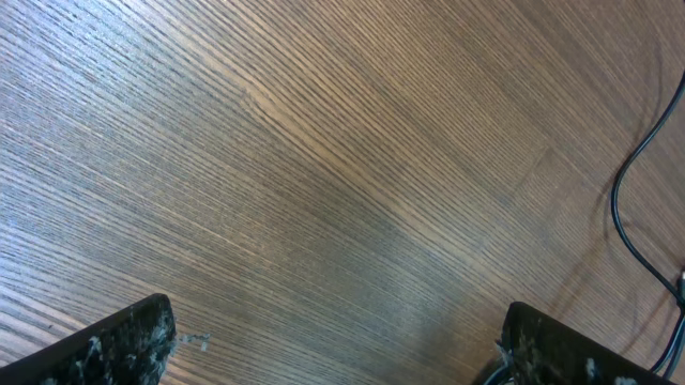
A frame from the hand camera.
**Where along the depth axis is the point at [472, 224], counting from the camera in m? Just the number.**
0.213

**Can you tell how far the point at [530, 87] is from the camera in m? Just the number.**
0.209

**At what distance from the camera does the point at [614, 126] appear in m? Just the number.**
0.236

